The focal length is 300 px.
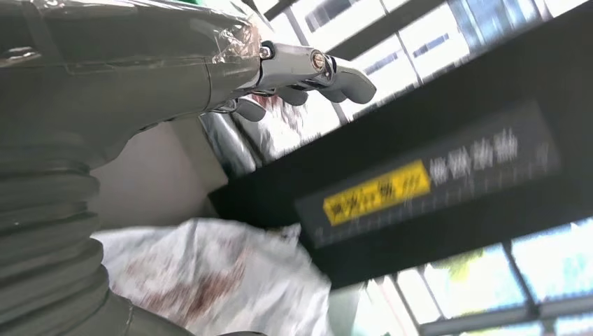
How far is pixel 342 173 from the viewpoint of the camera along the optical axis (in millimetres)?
237

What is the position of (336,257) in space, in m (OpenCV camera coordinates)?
(0.033, 0.074, 0.256)

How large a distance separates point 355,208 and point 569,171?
135 mm

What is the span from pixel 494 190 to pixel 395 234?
0.242ft

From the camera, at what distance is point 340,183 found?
239 millimetres

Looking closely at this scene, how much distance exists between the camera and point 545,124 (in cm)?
17.9

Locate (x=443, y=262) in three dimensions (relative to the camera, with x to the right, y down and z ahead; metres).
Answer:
(0.107, 0.068, 0.221)

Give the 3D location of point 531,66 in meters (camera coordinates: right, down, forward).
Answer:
(0.138, -0.061, 0.176)

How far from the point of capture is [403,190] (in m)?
0.221

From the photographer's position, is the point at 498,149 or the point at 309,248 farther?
the point at 309,248

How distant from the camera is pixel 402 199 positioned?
0.730 ft

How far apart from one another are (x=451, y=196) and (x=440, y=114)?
57mm

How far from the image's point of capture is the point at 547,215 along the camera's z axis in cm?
18.9

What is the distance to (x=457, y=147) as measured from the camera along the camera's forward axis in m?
0.200

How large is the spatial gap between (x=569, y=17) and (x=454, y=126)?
79mm

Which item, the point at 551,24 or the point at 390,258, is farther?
the point at 390,258

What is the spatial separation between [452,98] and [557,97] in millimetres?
55

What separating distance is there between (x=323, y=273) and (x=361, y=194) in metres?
0.082

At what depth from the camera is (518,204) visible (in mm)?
194

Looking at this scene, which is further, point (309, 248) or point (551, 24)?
point (309, 248)

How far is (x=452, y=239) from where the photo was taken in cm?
21.5
